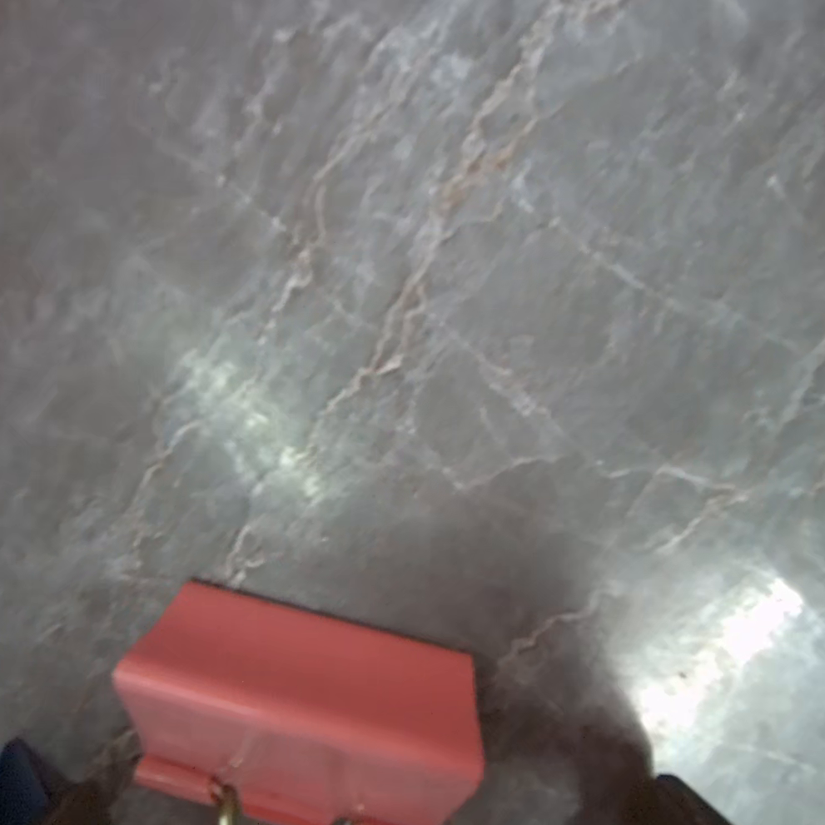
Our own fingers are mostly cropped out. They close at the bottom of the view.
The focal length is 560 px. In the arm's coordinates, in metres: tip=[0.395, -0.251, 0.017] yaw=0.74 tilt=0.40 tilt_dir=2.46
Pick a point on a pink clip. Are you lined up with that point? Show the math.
Pink clip: at (300, 702)
Spot straight below the gripper: (372, 805)
Gap right in the image ≈ -0.010 m
Gap up in the image ≈ 0.022 m
Image right, in the arm's axes = (cos(yaw), sin(yaw)) = (cos(0.74), sin(0.74)) = (0.738, 0.674)
Image up, in the arm's axes = (-sin(yaw), cos(yaw)) = (-0.674, 0.738)
Move = gap right × image right + gap up × image up = -0.010 × (0.738, 0.674) + 0.022 × (-0.674, 0.738) = (-0.022, 0.009) m
New position = tip + move = (0.395, -0.251) + (-0.022, 0.009) = (0.373, -0.242) m
Distance to move = √((-0.022)² + 0.009²) = 0.024 m
Lined up (within 0.02 m)? 0.024 ≥ 0.02, so no
